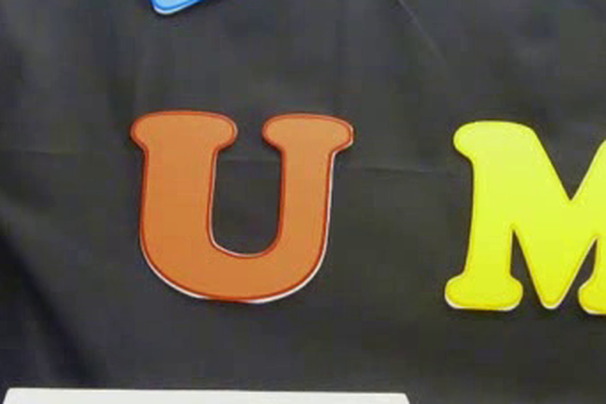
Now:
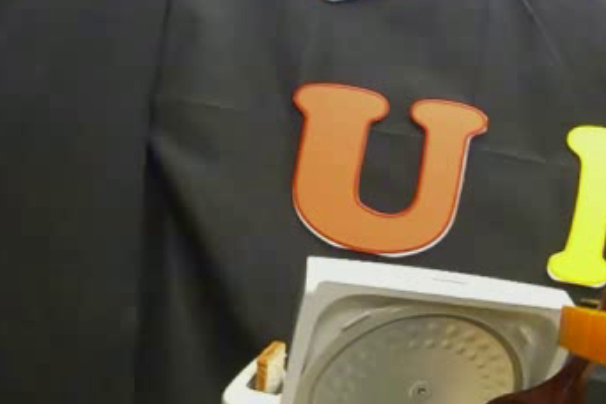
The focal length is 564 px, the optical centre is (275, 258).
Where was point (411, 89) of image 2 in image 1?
[263, 105]
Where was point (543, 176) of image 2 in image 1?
[429, 187]
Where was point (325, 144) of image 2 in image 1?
[169, 181]
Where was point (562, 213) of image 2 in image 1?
[456, 228]
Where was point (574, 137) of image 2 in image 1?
[463, 137]
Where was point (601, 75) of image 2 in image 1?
[488, 60]
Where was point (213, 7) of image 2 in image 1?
[38, 39]
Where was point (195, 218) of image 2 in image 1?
[42, 277]
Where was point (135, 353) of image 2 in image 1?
out of view
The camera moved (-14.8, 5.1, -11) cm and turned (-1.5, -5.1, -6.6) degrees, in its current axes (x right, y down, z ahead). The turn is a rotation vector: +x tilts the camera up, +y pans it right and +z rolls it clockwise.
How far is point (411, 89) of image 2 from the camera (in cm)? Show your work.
Same point in image 1: (263, 105)
Lens distortion: too large to triangulate
Depth ≈ 87.4 cm
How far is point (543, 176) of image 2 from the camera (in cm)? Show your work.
Same point in image 1: (429, 187)
Lens distortion: too large to triangulate
Depth ≈ 83.2 cm
